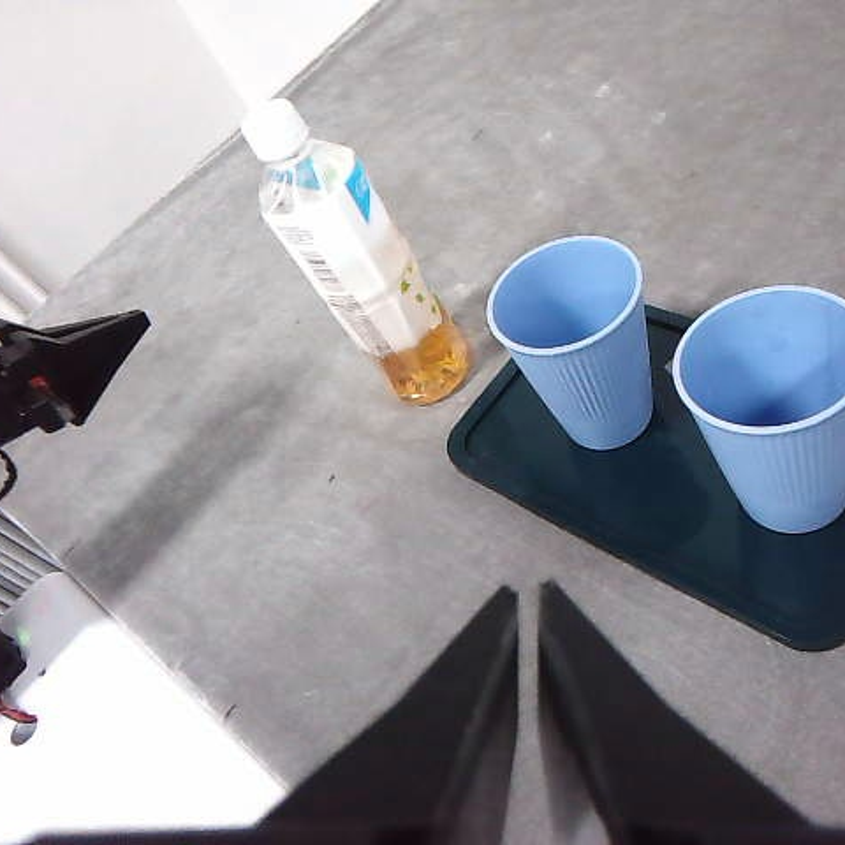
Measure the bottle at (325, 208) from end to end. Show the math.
Actual size ≈ 20.9 cm
Edges: (255, 110), (453, 388)
Apparent size = √((453 - 255)² + (388 - 110)²) = 341 px
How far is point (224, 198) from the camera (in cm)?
81.8
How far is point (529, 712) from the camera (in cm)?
39.8
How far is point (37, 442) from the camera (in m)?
0.67
